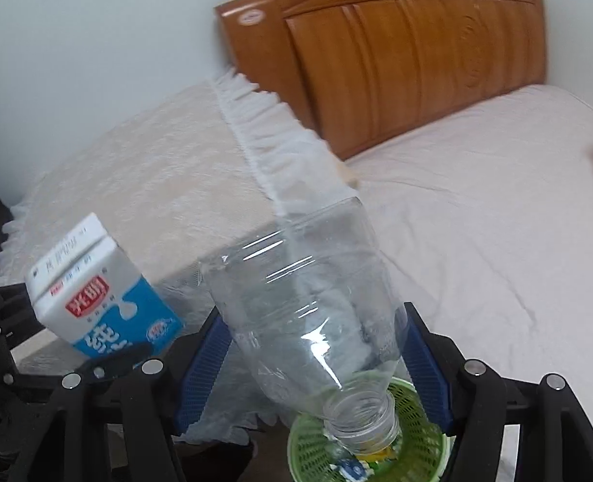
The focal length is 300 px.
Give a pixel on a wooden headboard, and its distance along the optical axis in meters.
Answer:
(411, 45), 0.648 meters

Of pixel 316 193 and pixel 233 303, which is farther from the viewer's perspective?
pixel 316 193

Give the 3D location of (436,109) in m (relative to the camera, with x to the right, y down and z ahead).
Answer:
(0.453, -0.429, 0.830)

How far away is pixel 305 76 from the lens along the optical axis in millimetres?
628

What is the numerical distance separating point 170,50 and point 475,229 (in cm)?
84.9

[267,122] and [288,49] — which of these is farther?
[288,49]

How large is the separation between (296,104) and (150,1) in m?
0.461

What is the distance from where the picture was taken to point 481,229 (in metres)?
0.598

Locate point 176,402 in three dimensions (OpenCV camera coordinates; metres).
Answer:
(-0.032, 0.042, 0.066)

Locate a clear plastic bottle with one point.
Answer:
[309,302]

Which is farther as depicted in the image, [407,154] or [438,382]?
[407,154]

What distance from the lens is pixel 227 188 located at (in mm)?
363

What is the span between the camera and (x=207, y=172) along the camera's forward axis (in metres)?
0.397

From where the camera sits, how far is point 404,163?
0.768 m

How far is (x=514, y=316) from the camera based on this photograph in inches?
18.41

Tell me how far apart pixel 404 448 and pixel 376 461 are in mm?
75

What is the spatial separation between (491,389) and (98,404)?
10.7 cm

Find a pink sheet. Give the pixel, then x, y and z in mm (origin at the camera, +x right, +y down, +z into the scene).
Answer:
[507, 229], at (500, -25, 582)

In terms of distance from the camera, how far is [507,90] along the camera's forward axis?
904 millimetres

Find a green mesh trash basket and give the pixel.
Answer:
(415,447)

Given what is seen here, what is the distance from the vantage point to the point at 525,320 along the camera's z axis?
1.488 ft
